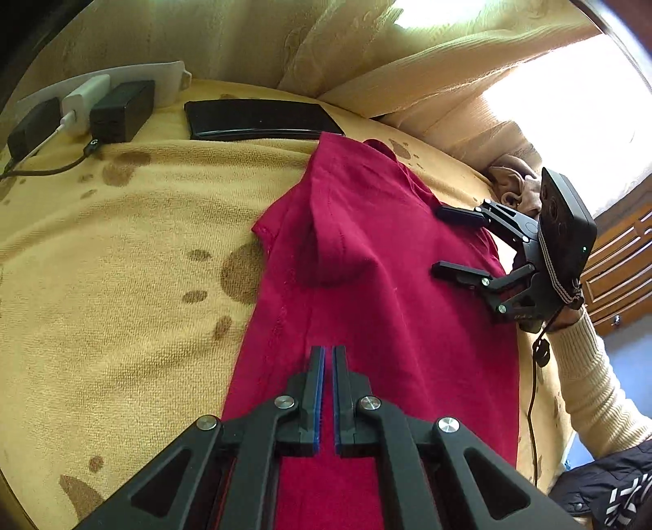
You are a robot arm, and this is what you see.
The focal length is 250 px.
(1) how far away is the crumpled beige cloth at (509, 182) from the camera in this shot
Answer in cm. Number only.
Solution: 40.4
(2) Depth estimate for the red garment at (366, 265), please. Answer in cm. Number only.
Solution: 14.7
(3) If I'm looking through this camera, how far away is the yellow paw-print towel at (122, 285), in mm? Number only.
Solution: 104
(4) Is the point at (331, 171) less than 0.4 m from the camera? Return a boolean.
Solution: True
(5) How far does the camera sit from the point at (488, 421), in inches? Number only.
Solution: 5.7
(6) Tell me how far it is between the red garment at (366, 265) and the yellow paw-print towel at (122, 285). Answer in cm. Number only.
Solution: 14.3
